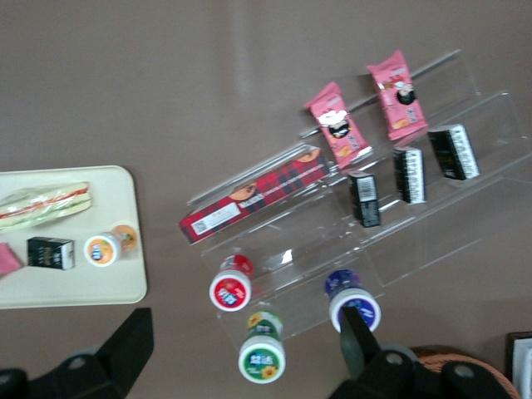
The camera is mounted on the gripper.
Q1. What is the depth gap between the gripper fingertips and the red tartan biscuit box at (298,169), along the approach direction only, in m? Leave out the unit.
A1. 0.318

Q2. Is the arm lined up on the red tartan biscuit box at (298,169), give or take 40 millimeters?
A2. No.

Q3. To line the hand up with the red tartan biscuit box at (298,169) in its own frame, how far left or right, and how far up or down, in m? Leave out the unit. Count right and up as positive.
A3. [0.049, 0.057]

